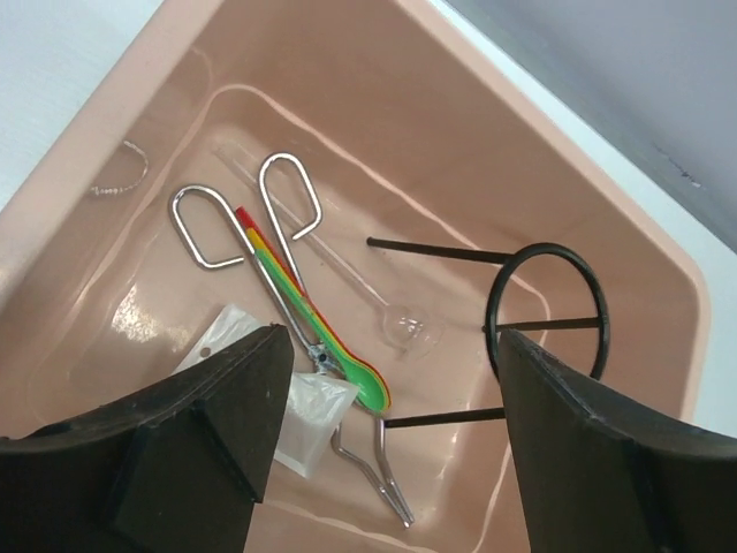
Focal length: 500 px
<question>Between the surface at (606, 383) and the surface at (485, 28), how much farther out is the latter in cm?</question>
<answer>The surface at (485, 28) is 12.2 cm farther back.</answer>
<question>Ranking the surface at (76, 73) and the surface at (380, 74) by distance from the camera, which comes out farther?</question>
<answer>Looks like the surface at (76, 73).</answer>
<question>Work out which of the surface at (645, 216) and the surface at (210, 184) is closer to the camera.</question>
<answer>Pretty sure it's the surface at (645, 216).</answer>
<question>At what distance from the camera does the surface at (240, 115) appear in cm?</question>
<answer>Looks like 27.9 cm.</answer>
<question>How far is the surface at (76, 73) away from the surface at (240, 115) in cm?</question>
<answer>Straight line: 8.0 cm.</answer>
